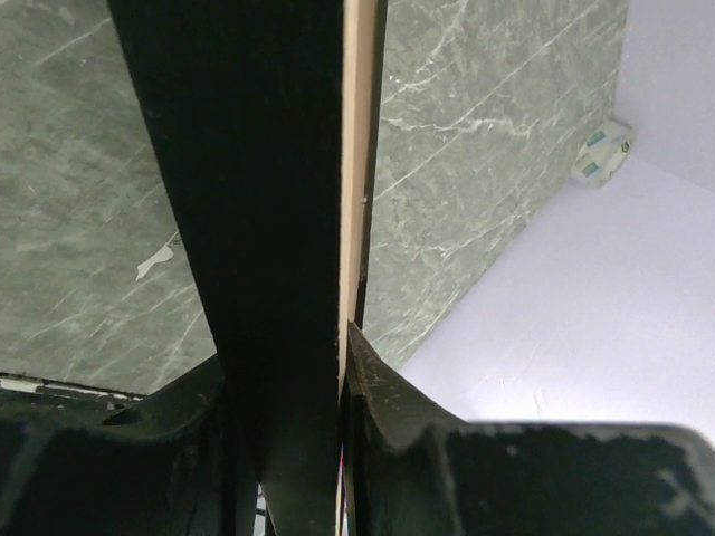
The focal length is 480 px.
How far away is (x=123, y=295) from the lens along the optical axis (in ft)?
1.160

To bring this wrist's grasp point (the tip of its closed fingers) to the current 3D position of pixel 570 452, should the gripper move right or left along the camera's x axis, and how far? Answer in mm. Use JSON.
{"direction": "right", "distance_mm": 31}

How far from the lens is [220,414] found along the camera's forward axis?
0.247ft

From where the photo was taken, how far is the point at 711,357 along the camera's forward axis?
759 mm

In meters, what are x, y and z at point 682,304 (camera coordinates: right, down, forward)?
(0.516, 0.058, 0.798)

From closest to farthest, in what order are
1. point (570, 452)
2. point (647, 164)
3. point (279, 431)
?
point (570, 452) → point (279, 431) → point (647, 164)

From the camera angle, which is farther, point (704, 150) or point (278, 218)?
point (704, 150)

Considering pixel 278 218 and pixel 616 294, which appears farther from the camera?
pixel 616 294

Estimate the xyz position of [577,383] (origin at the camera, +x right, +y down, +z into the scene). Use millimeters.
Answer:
(358, 190, 811)

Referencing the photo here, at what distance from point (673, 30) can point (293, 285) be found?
0.751 metres

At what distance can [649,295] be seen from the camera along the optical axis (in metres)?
0.819

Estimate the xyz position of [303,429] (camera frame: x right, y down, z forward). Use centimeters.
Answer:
(-1.1, 3.3, 9.8)

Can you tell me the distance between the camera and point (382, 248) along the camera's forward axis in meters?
0.576

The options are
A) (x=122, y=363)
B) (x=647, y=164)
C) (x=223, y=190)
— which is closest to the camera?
(x=223, y=190)

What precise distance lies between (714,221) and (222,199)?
97.1 cm

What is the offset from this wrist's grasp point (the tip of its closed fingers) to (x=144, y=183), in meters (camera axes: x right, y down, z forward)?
(-0.126, -0.075, 0.163)

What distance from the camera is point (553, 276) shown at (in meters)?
0.884

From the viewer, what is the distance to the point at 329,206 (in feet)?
0.208

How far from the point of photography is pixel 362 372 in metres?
0.098

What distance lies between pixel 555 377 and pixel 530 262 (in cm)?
21.0

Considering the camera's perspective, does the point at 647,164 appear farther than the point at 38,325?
Yes

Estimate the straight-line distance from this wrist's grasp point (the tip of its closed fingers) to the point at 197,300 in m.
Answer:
0.291

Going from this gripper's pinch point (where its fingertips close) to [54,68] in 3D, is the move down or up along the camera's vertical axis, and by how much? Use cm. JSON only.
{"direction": "up", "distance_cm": 12.2}

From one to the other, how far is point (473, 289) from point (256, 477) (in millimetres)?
845

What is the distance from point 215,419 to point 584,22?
0.673 m

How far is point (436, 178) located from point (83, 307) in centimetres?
39.2

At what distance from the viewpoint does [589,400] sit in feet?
2.613
